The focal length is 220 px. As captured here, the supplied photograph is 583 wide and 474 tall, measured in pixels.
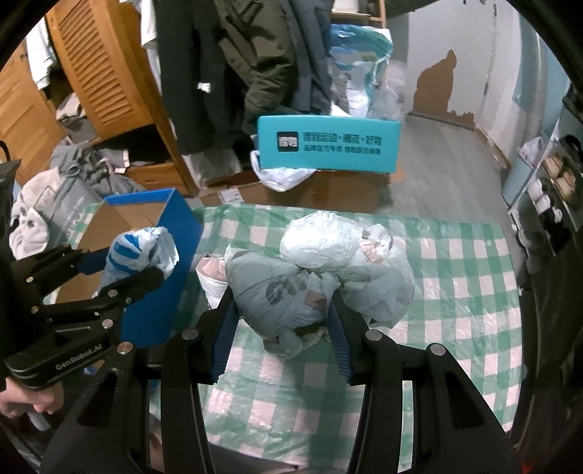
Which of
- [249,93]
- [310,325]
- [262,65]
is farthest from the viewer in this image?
[249,93]

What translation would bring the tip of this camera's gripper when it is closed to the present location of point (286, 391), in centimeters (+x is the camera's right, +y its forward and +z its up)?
(0.5, 11.8, -16.9)

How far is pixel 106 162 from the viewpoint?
2.666ft

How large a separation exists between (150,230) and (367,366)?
157 mm

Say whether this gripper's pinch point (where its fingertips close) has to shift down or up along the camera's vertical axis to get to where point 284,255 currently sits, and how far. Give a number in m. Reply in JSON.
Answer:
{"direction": "up", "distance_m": 0.027}

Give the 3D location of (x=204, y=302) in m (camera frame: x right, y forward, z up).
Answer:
(-0.117, 0.316, -0.100)

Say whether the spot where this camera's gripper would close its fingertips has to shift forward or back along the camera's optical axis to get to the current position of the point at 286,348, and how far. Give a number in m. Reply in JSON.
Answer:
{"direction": "back", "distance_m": 0.023}

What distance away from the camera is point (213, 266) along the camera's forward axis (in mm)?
119

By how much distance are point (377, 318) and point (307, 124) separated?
465 millimetres

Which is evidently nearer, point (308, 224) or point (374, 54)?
point (308, 224)

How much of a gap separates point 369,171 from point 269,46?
37.9cm

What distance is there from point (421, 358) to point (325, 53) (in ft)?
1.70

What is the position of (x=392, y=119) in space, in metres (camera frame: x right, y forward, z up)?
(0.275, 0.458, 0.289)

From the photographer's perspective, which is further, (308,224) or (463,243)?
(463,243)

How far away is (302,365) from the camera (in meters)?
0.27

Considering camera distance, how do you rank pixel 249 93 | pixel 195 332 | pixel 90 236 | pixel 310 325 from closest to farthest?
pixel 195 332
pixel 310 325
pixel 90 236
pixel 249 93

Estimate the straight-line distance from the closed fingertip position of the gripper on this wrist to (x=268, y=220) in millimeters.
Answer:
268

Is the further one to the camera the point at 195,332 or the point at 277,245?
the point at 277,245

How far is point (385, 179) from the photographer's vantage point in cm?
57.2

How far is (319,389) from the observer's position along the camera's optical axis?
0.805ft

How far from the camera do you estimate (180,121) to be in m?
0.54

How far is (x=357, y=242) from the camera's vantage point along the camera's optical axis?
0.11 m

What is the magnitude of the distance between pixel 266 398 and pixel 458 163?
137.2cm

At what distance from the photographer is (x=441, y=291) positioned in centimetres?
28.6

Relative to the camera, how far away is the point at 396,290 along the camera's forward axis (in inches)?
4.30

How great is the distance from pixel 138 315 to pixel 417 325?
38.8 cm

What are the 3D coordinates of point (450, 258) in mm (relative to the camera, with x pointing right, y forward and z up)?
(288, 306, -38)
